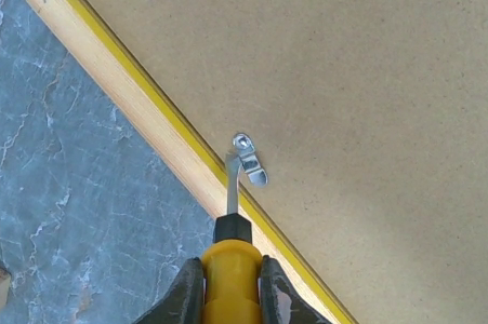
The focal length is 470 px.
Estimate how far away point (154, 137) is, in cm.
19.3
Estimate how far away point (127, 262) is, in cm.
25.5
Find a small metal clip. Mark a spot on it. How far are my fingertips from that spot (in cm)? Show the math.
Where the fingertips would meet: at (234, 267), depth ≈ 14.9 cm
Small metal clip: at (253, 170), depth ≈ 19.5 cm
Forward = object depth - fingertip depth = 19.5 - 14.9 = 4.6 cm
Right of the fingertips ≈ 0.8 cm
Down from the fingertips ≈ -3.5 cm
Distance = √(forward² + right² + down²) = √(4.6² + 0.8² + (-3.5)²) = 5.8 cm
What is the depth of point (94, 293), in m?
0.274
